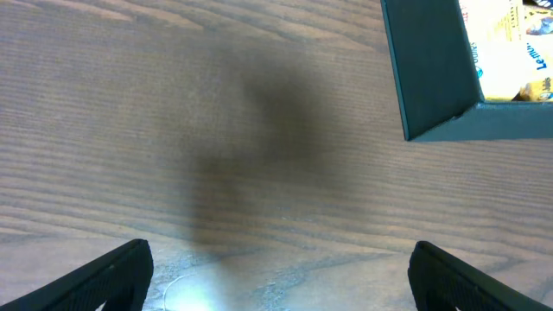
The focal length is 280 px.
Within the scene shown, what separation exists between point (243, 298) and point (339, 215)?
9.4 cm

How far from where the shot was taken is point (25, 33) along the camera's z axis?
227 mm

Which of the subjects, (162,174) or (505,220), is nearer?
(162,174)

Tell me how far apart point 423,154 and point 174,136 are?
0.212 m

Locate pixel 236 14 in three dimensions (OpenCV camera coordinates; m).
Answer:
(-0.039, -0.130, 0.256)

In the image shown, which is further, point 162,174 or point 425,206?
point 425,206

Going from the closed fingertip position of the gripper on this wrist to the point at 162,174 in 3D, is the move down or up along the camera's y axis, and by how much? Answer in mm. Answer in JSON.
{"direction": "up", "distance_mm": 20}

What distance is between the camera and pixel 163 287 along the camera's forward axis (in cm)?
19.5

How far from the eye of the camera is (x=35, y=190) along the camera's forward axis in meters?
0.200

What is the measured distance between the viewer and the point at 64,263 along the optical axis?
19.1 cm

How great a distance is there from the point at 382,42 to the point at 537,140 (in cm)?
17.3

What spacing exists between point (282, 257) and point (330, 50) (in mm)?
186

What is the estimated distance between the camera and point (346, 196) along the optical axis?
22.7cm

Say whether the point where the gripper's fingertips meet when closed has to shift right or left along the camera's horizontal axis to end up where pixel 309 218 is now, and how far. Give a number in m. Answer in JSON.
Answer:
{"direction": "right", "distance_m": 0.025}

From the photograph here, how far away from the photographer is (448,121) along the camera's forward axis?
0.642ft

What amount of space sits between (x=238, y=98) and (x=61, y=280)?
0.188 meters

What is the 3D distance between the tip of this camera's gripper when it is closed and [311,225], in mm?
127

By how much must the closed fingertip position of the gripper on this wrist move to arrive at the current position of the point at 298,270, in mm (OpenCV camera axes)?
(16, 52, 114)

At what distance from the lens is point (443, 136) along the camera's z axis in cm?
23.6

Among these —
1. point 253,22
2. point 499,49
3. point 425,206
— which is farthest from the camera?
point 253,22

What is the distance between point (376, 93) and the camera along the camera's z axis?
25.3 centimetres

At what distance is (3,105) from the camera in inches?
8.30

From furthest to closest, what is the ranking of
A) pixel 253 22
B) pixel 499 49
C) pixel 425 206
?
pixel 253 22, pixel 425 206, pixel 499 49

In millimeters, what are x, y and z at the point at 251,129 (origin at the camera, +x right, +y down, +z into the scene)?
(-23, -22, 231)

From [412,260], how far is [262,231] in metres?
0.134

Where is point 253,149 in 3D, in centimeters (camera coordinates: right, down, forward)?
(-2.0, -0.5, 22.7)

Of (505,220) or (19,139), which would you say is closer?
(19,139)
